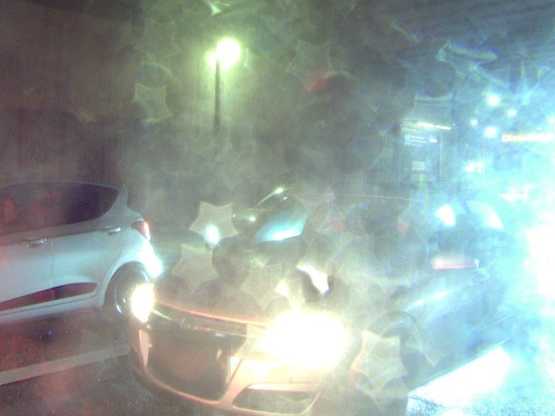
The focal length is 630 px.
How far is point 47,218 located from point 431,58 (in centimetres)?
1893

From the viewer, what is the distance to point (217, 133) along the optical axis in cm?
1673

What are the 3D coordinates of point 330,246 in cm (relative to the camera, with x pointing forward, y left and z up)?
(564, -44, -32)

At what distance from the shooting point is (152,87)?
577 inches

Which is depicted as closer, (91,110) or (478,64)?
(91,110)

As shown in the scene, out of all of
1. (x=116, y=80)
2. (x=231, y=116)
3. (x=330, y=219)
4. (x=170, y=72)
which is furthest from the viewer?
(x=231, y=116)

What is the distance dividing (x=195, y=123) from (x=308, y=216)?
1078cm

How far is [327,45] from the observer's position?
64.9 ft

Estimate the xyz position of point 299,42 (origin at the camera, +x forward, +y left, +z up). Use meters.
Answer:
(19.25, -0.64, 4.80)

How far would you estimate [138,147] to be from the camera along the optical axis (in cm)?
1432

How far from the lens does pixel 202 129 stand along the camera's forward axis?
53.1 feet

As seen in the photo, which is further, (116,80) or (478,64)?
(478,64)

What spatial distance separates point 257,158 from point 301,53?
15.0 ft

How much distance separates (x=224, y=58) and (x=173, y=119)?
2.57 meters

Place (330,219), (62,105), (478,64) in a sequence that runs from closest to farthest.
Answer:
(330,219) < (62,105) < (478,64)

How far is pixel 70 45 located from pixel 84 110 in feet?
4.53

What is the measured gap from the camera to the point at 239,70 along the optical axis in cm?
1727

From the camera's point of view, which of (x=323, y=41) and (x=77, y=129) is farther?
(x=323, y=41)

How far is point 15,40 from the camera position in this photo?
1153cm

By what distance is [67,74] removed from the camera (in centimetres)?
1261

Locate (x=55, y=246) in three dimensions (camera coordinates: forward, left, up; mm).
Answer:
(5522, 2026, -352)

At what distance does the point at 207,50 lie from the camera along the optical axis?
1618cm

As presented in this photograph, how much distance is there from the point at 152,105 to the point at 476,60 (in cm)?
1266
